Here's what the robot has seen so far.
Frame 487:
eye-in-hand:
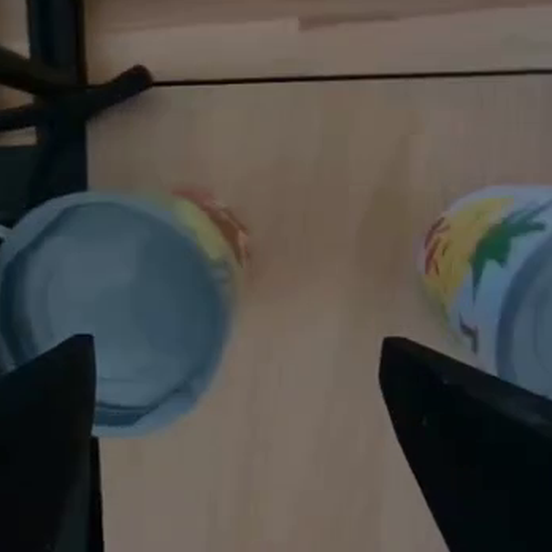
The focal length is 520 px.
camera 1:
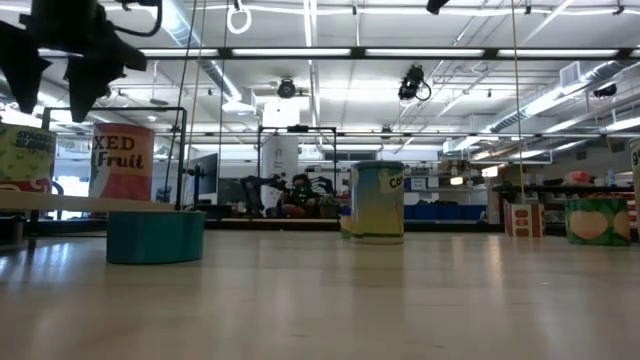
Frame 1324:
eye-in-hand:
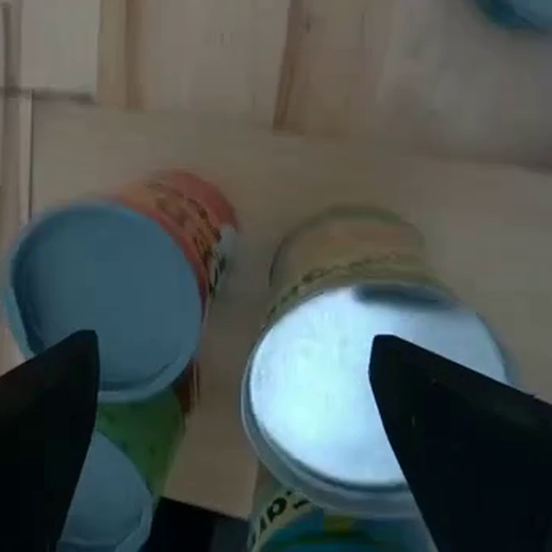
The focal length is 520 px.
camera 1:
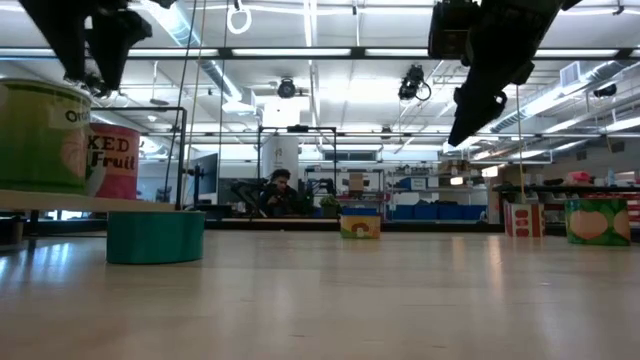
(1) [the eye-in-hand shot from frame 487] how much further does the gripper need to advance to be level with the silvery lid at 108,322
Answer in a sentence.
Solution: Along the gripper's pointing direction, the silvery lid at 108,322 lies ahead of the fingertips by 1.1 in.
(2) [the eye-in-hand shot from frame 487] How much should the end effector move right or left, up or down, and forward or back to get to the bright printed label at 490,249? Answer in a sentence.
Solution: The three-part move needed to put the fingertips on the bright printed label at 490,249 is 2.5 in right, 0.6 in up and 1.2 in forward.
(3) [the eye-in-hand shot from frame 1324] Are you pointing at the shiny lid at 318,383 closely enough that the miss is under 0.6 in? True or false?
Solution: False
